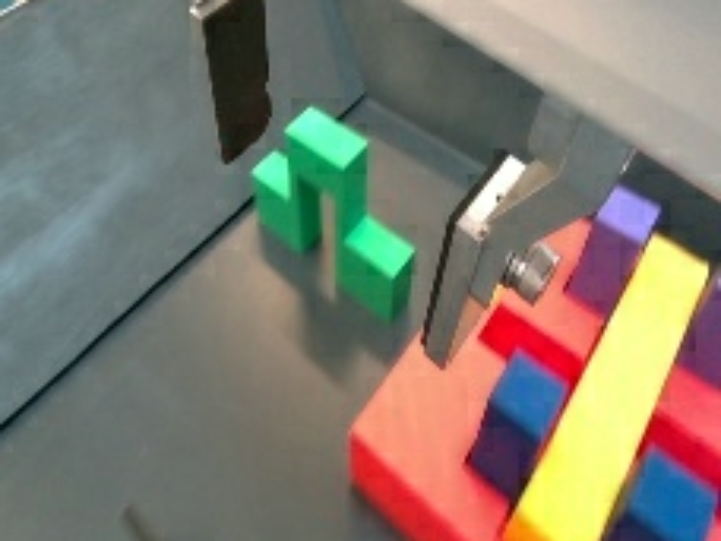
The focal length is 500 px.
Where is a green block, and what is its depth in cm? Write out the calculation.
Pixel: (374, 264)
Endpoints: (346, 244), (409, 291)
Size in pixels = sqrt((409 - 346)^2 + (291 - 244)^2) = 79 px
Real size: about 6.1 cm
Depth = focal length * real size / size in pixels = 500 * 6.1 / 79 = 38.6 cm
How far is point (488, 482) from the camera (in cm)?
28.8
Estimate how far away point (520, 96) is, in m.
0.46
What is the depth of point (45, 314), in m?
0.41
